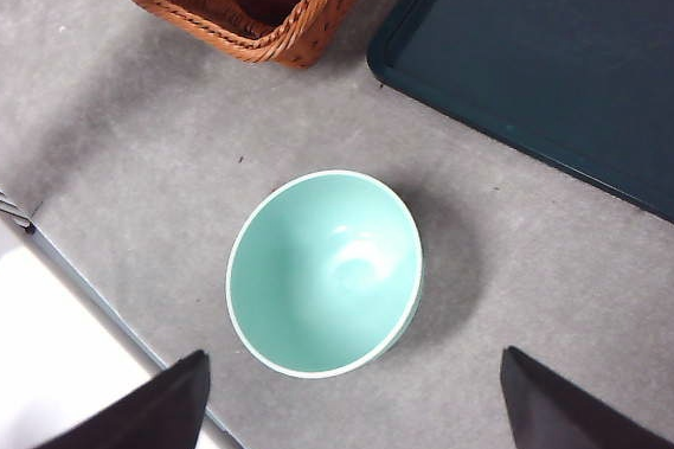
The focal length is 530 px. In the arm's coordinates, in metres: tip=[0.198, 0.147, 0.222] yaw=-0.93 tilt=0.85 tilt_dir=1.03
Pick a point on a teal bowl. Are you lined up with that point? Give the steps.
Teal bowl: pixel (326, 274)
Going straight down, the gripper lands at: (498, 423)
Gap right in the image ~ -0.102 m
Gap up in the image ~ 0.095 m
Image right, in the arm's axes = (cos(yaw), sin(yaw)) = (cos(-0.93), sin(-0.93)) = (0.598, -0.802)
Image up, in the arm's axes = (-sin(yaw), cos(yaw)) = (0.802, 0.598)
Move = gap right * image right + gap up * image up = -0.102 * (0.598, -0.802) + 0.095 * (0.802, 0.598) = (0.015, 0.139) m
Target = tip + move = (0.198, 0.147) + (0.015, 0.139) = (0.213, 0.286) m
Length of the move = sqrt(0.015**2 + 0.139**2) = 0.140 m
Lined up (within 0.02 m)? 0.140 >= 0.02, so no
